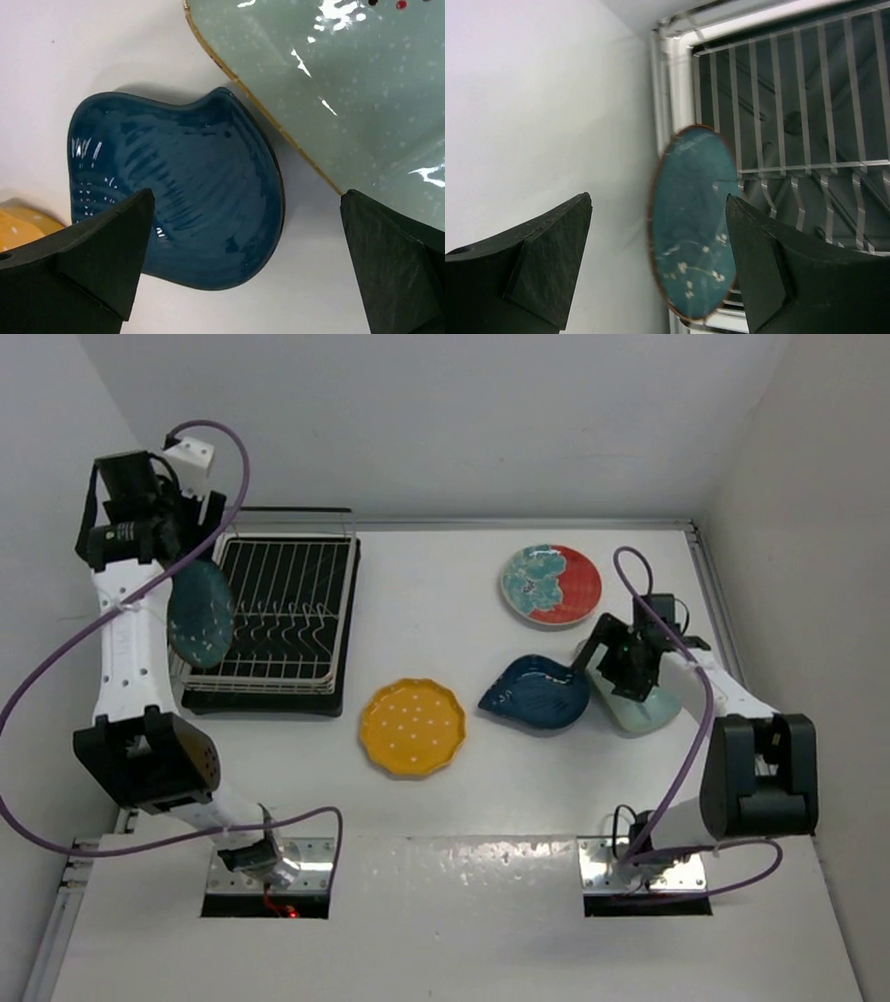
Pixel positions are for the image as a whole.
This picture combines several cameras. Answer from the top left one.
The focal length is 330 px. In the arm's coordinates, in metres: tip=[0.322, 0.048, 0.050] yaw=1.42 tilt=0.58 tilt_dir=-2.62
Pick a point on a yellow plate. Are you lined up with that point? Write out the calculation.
Yellow plate: at (4, 231)
Spot straight below the gripper: (272, 163)
Error right in the image ≈ -0.315 m
Error up in the image ≈ -0.147 m
Image right, in the arm's axes = (cos(yaw), sin(yaw)) = (cos(1.42), sin(1.42)) = (0.150, 0.989)
Image up, in the arm's axes = (-sin(yaw), cos(yaw)) = (-0.989, 0.150)
Move = error right × image right + error up × image up = -0.315 × (0.150, 0.989) + (-0.147) × (-0.989, 0.150) = (0.098, -0.334) m
Goal = tip + move = (0.322, 0.048) + (0.098, -0.334) = (0.420, -0.286) m
Length of the move = √(0.098² + (-0.334)²) = 0.348 m
Lined up (within 0.02 m)? 0.348 ≥ 0.02, so no
